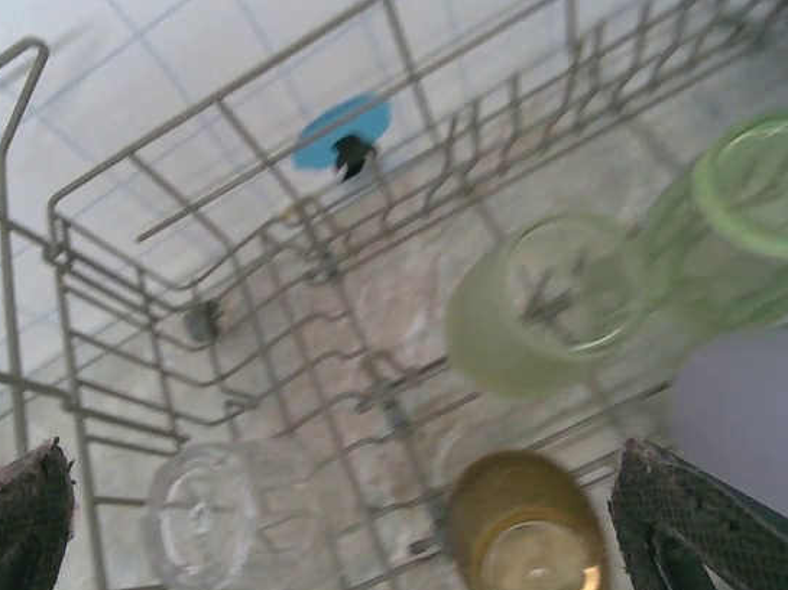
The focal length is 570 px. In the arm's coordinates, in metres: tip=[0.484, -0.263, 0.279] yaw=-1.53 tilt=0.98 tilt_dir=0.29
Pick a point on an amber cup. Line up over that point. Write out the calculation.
Amber cup: pixel (525, 537)
Where the gripper would land: (479, 521)
Gap right in the image ≈ 0.018 m
Gap up in the image ≈ -0.006 m
Image right, in the arm's axes = (cos(yaw), sin(yaw)) = (cos(-1.53), sin(-1.53)) = (0.041, -0.999)
Image up, in the arm's axes = (-sin(yaw), cos(yaw)) = (0.999, 0.041)
Move = gap right × image right + gap up × image up = 0.018 × (0.041, -0.999) + (-0.006) × (0.999, 0.041) = (-0.005, -0.018) m
Target = tip + move = (0.484, -0.263) + (-0.005, -0.018) = (0.479, -0.281) m
Length of the move = √((-0.005)² + (-0.018)²) = 0.019 m
Lined up before moving (within 0.02 m)? 0.019 < 0.02, so yes
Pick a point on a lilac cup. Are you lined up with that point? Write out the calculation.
Lilac cup: pixel (742, 392)
Where the gripper would land: (479, 521)
Gap right in the image ≈ 0.109 m
Gap up in the image ≈ 0.047 m
Image right, in the arm's axes = (cos(yaw), sin(yaw)) = (cos(-1.53), sin(-1.53)) = (0.041, -0.999)
Image up, in the arm's axes = (-sin(yaw), cos(yaw)) = (0.999, 0.041)
Move = gap right × image right + gap up × image up = 0.109 × (0.041, -0.999) + 0.047 × (0.999, 0.041) = (0.051, -0.107) m
Target = tip + move = (0.484, -0.263) + (0.051, -0.107) = (0.535, -0.370) m
Length of the move = √(0.051² + (-0.107)²) = 0.119 m
Lined up (within 0.02 m)? 0.119 ≥ 0.02, so no
